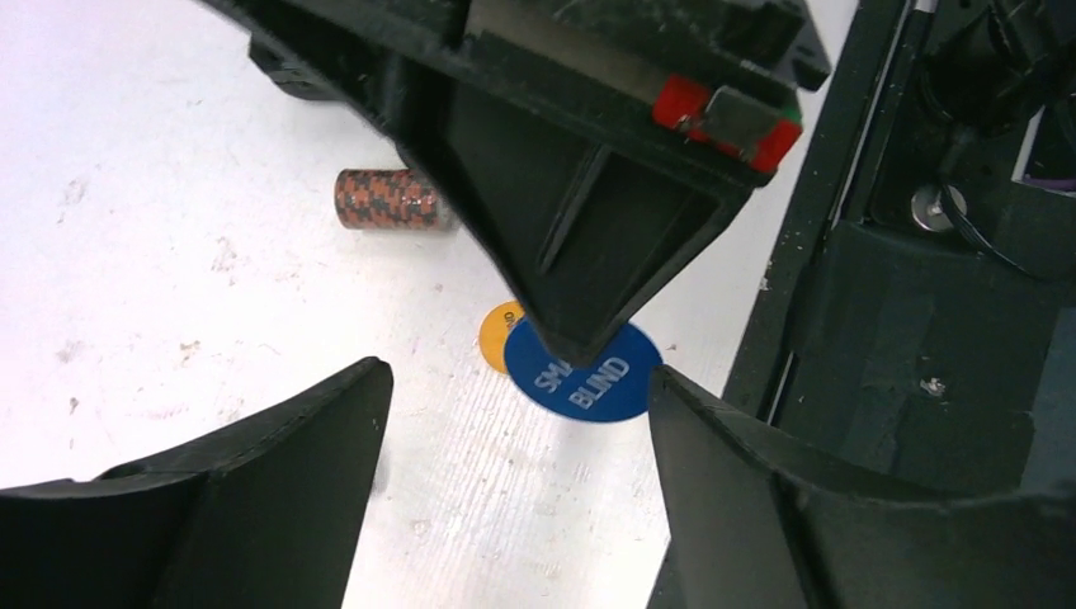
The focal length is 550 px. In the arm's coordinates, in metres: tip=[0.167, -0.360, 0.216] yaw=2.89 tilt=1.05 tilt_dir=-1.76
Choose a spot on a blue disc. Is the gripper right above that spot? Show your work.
Blue disc: pixel (595, 393)
Spot straight below the gripper: (566, 389)
Error right in the picture ≈ 0.021 m
Error up in the picture ≈ -0.005 m
Picture right, in the arm's axes = (cos(yaw), sin(yaw)) = (cos(2.89), sin(2.89)) = (-0.969, 0.249)
Picture up, in the arm's axes = (-sin(yaw), cos(yaw)) = (-0.249, -0.969)
Move = error right × picture right + error up × picture up = 0.021 × (-0.969, 0.249) + (-0.005) × (-0.249, -0.969) = (-0.019, 0.010) m
Goal = tip + move = (0.167, -0.360) + (-0.019, 0.010) = (0.148, -0.350) m
Length of the move = √((-0.019)² + 0.010²) = 0.021 m
Lined up (within 0.02 m)? 0.021 ≥ 0.02, so no
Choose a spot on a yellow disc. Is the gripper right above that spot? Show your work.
Yellow disc: pixel (491, 345)
Spot straight below the gripper: (566, 389)
Error right in the picture ≈ -0.048 m
Error up in the picture ≈ 0.028 m
Picture right, in the arm's axes = (cos(yaw), sin(yaw)) = (cos(2.89), sin(2.89)) = (-0.969, 0.249)
Picture up, in the arm's axes = (-sin(yaw), cos(yaw)) = (-0.249, -0.969)
Move = error right × picture right + error up × picture up = -0.048 × (-0.969, 0.249) + 0.028 × (-0.249, -0.969) = (0.040, -0.039) m
Goal = tip + move = (0.167, -0.360) + (0.040, -0.039) = (0.207, -0.399) m
Length of the move = √(0.040² + (-0.039)²) = 0.056 m
Lined up (within 0.02 m)? 0.056 ≥ 0.02, so no
